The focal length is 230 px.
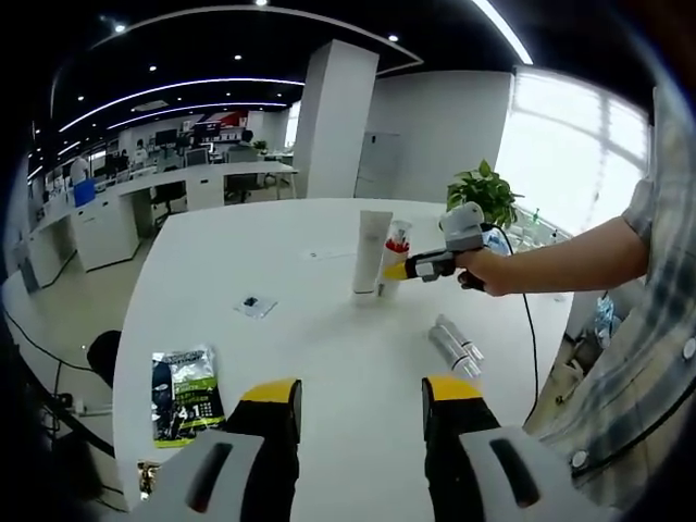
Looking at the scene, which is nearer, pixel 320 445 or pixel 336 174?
pixel 320 445

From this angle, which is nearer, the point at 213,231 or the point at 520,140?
the point at 213,231

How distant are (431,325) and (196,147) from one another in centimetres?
468.7

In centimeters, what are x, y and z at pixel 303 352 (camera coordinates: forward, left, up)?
(32.9, 8.3, -11.7)

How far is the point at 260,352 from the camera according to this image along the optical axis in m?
0.310

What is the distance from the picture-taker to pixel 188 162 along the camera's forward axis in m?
2.653

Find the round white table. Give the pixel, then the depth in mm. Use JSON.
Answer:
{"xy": [218, 294], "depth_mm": 401}

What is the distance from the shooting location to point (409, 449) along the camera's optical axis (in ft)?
0.710

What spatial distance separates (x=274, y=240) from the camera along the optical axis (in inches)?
25.09

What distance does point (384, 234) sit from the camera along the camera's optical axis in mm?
387

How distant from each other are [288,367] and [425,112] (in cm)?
330.8

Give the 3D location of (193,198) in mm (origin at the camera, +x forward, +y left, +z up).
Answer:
(1668, 1562, 727)

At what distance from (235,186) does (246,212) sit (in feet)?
7.851

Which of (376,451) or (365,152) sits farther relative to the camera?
(365,152)

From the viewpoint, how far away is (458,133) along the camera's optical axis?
2.183 meters

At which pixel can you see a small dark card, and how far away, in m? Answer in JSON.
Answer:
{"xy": [253, 305], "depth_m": 0.397}

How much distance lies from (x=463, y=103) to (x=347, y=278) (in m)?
2.839

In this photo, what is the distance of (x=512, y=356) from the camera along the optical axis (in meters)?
0.370

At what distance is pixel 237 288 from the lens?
428mm
